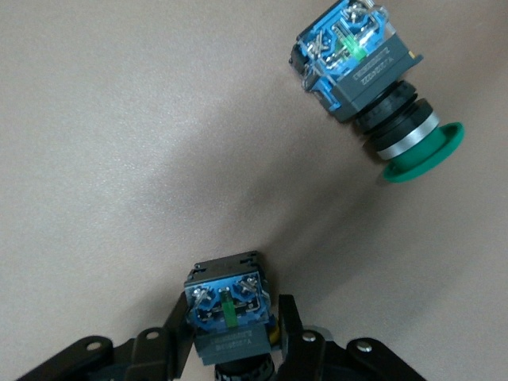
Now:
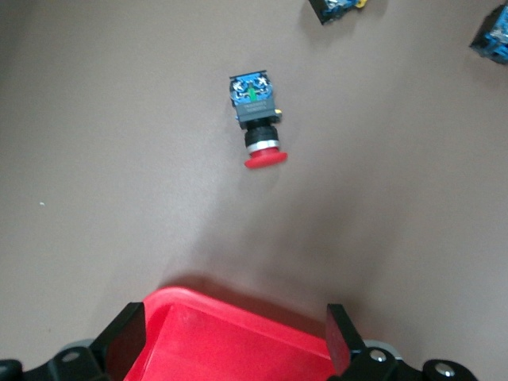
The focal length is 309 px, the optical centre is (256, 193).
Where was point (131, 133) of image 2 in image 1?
out of view
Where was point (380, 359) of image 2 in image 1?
on the gripper
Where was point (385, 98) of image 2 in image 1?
[94, 100]
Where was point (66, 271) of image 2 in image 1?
out of view
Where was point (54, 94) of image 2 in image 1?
out of view
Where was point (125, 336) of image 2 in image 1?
on the gripper
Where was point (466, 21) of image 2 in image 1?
[301, 16]
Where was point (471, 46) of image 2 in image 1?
[292, 65]
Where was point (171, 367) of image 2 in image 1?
out of view
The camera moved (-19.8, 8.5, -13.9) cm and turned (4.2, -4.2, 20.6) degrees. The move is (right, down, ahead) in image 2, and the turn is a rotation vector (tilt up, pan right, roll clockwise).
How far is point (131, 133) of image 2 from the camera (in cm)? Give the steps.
Same point in image 1: out of view, so can't triangulate
Estimated depth ≈ 28.5 cm
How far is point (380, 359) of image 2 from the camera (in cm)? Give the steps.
Same point in image 1: it moves with the camera, so can't triangulate
Estimated depth ≈ 10.1 cm
